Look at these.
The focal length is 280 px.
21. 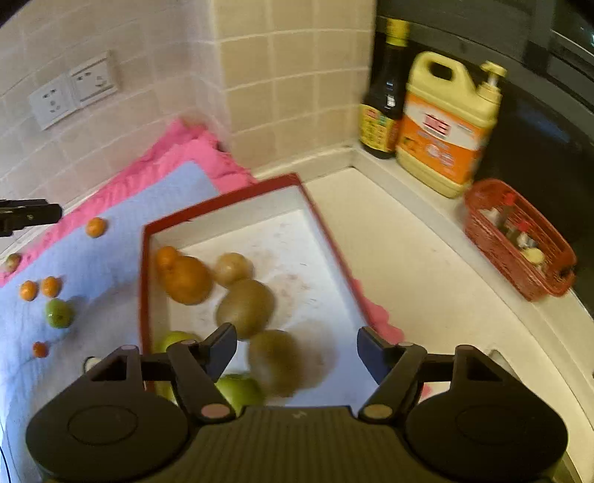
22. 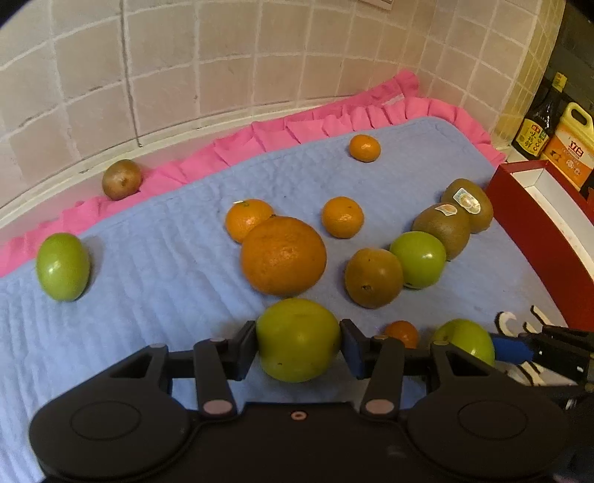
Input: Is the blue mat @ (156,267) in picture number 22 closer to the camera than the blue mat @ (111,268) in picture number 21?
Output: Yes.
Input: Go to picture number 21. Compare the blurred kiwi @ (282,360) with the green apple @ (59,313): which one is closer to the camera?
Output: The blurred kiwi.
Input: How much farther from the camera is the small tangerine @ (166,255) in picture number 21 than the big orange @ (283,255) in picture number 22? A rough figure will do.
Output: 6 in.
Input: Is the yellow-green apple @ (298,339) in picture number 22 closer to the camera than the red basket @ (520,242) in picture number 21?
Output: Yes.
